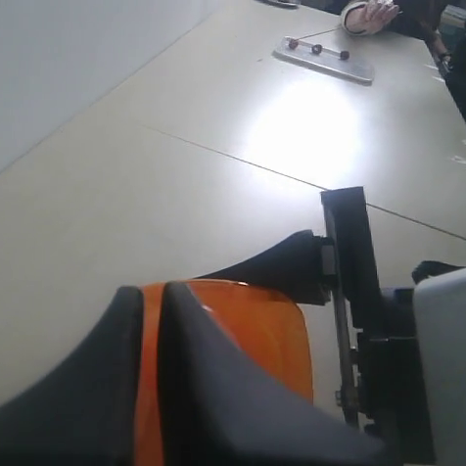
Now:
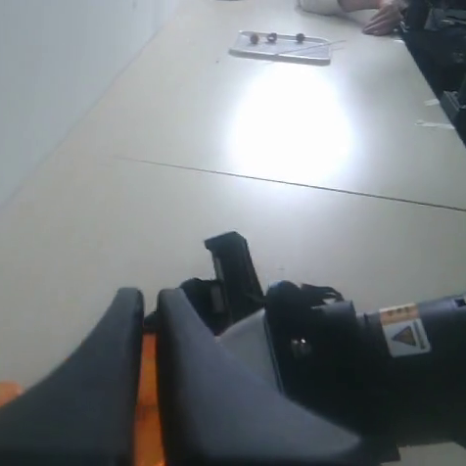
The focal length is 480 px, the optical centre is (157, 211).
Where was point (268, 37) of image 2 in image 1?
[313, 48]
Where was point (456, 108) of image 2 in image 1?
out of view
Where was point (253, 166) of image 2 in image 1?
[289, 167]
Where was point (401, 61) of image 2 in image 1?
[441, 98]
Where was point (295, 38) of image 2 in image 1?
[339, 55]
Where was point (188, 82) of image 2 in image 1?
[229, 73]
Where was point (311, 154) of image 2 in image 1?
[349, 166]
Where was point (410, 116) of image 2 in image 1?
[448, 152]
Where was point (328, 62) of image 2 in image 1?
[369, 83]
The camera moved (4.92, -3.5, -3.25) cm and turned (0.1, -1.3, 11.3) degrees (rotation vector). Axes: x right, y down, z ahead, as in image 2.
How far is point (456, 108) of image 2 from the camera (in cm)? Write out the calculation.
Same point in image 1: out of view, so can't triangulate
Estimated depth ~ 98.7 cm
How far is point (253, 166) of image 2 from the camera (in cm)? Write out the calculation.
Same point in image 1: (289, 167)
Lens distortion: small
Without the rotation = (289, 167) rotated by (-0.1, 1.3, -11.3) degrees = (289, 141)
Shift in x = 289 - 253 = 36 px
Pixels from centre = 289 - 157 = 132 px
Depth = (focal length * move right - pixels from centre * move ahead) / shift = (480 * 4.92 - 132 * (-3.25)) / 36 = (2361.6 - (-429)) / 36 = 2790.6 / 36 = 77.5 cm
